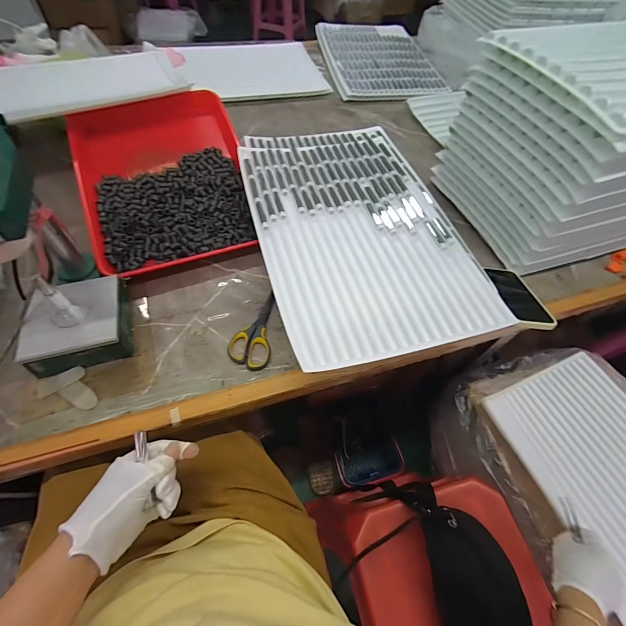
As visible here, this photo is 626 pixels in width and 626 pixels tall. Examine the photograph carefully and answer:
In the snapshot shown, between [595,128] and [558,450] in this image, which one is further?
[558,450]

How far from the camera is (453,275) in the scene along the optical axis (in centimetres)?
52.6

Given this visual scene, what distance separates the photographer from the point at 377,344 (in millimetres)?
446

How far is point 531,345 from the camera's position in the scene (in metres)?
1.30

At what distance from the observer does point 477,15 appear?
3.211ft

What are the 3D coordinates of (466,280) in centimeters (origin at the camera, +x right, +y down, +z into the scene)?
(24.3, -5.2, 52.3)

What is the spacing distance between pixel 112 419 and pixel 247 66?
1007mm

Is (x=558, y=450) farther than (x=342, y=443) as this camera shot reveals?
No

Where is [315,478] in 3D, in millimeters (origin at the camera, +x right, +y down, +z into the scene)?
(9, 507, 1011)

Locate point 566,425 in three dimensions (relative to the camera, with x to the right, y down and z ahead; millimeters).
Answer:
(525, 232, 685)

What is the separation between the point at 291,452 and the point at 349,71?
3.986 ft

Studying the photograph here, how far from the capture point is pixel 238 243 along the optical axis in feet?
1.95

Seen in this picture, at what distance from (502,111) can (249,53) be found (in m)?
0.81

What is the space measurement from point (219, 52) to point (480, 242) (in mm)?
954

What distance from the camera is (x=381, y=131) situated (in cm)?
75.8

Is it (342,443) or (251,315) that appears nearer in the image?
(251,315)

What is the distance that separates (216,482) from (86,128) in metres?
0.68

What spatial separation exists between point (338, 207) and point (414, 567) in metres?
0.60

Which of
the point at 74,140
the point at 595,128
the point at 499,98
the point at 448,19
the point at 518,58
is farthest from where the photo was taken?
the point at 448,19

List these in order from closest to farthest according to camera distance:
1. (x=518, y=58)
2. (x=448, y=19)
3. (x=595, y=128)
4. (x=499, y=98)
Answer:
(x=595, y=128), (x=518, y=58), (x=499, y=98), (x=448, y=19)

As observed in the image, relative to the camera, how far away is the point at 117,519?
31.1 centimetres

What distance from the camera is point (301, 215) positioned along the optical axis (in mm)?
573

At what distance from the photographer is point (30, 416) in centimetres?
43.8
